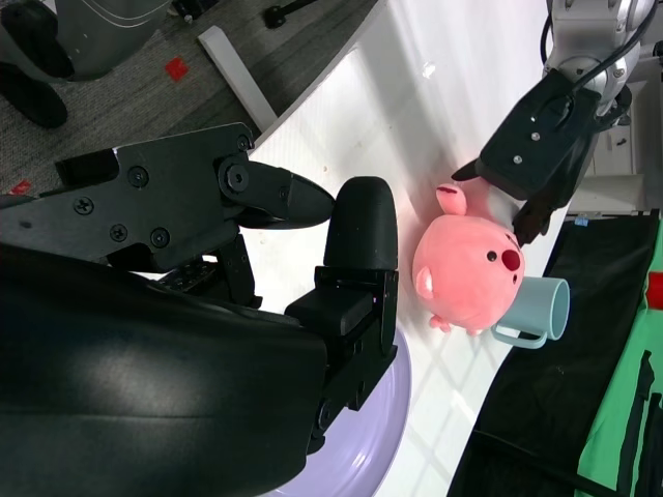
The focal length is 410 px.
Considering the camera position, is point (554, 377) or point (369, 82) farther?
point (554, 377)

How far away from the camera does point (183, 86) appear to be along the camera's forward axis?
968 mm

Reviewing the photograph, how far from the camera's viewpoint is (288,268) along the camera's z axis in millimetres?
335

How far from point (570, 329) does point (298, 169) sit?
3.244 feet

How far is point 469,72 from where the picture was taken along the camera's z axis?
51.2 cm

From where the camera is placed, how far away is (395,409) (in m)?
0.443

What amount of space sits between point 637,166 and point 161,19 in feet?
8.258

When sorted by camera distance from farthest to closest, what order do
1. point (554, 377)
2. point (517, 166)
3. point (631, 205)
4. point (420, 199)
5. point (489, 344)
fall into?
point (631, 205), point (554, 377), point (489, 344), point (420, 199), point (517, 166)

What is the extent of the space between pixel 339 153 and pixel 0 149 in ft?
2.355

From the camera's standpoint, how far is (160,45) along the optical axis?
36.31 inches

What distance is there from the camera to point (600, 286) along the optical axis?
108.9 cm

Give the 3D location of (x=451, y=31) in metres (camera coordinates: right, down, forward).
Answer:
(0.136, -0.257, 0.473)

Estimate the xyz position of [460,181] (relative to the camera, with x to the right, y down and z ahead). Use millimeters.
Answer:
(135, -75, 436)

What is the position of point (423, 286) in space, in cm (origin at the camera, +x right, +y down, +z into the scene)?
(9.0, 3.6, 41.7)

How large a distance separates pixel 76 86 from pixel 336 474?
0.862m

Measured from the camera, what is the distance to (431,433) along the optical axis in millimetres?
524

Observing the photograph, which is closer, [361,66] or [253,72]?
[361,66]

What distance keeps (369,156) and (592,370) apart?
89.3cm

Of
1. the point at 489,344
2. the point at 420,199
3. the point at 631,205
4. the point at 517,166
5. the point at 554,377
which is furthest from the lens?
the point at 631,205

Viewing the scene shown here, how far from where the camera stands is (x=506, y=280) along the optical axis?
15.60 inches

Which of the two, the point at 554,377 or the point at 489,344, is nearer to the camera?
the point at 489,344

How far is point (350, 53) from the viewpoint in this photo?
1.187 ft

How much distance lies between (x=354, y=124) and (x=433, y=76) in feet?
0.490
